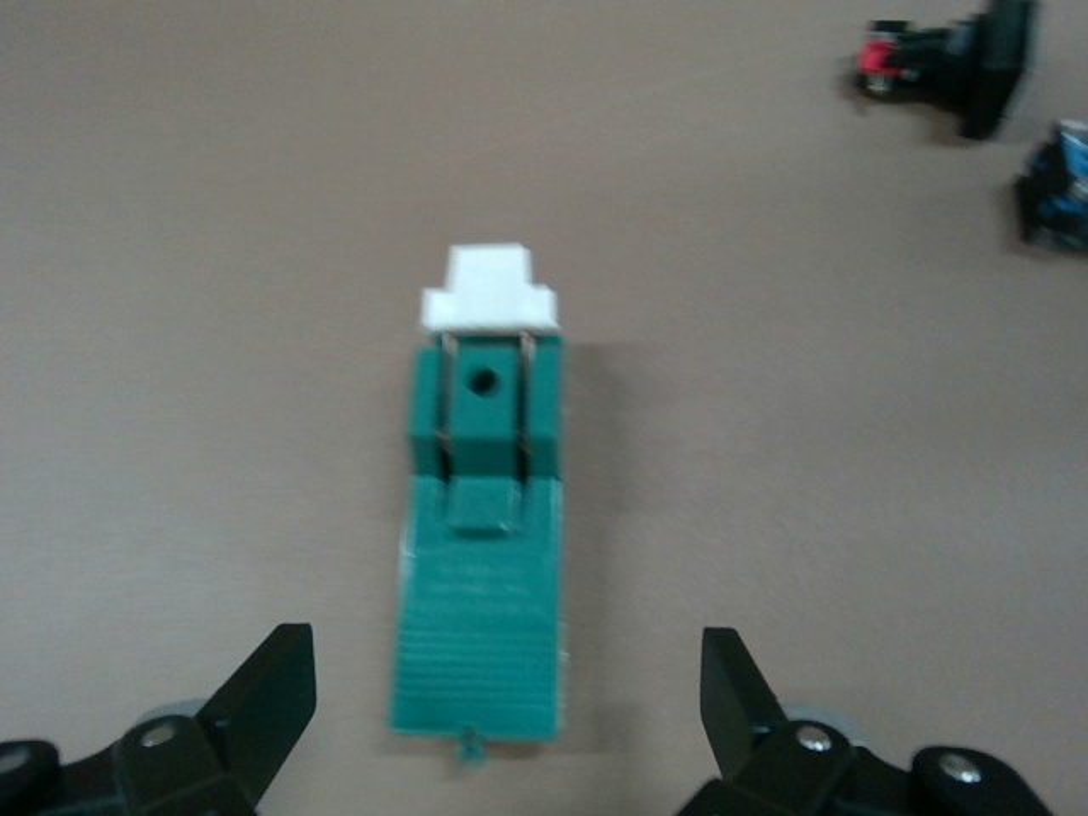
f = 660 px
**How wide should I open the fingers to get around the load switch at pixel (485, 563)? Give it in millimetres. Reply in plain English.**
In reality, the load switch at pixel (485, 563) is 44 millimetres wide.

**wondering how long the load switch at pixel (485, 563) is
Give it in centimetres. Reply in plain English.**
Measured along its longest side, the load switch at pixel (485, 563) is about 14.2 centimetres.

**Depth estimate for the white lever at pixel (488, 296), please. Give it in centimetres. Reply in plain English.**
The white lever at pixel (488, 296) lies at roughly 19.2 centimetres from the camera.

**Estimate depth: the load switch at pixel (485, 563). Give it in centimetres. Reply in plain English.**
The depth of the load switch at pixel (485, 563) is 17.9 centimetres.

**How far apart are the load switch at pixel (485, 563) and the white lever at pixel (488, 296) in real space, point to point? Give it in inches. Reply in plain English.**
The distance separating the load switch at pixel (485, 563) and the white lever at pixel (488, 296) is roughly 3.0 inches.

